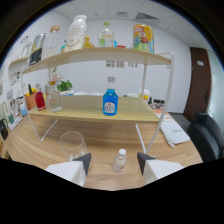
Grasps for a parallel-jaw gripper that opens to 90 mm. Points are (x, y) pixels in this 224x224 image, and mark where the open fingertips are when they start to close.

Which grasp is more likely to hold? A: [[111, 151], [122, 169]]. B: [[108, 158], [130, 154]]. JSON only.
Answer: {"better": "B", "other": "blocked"}

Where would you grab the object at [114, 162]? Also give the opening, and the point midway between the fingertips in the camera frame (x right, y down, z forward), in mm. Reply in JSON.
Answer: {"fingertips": [[108, 162], [132, 155]], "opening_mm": 70, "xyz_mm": [25, 126, 211]}

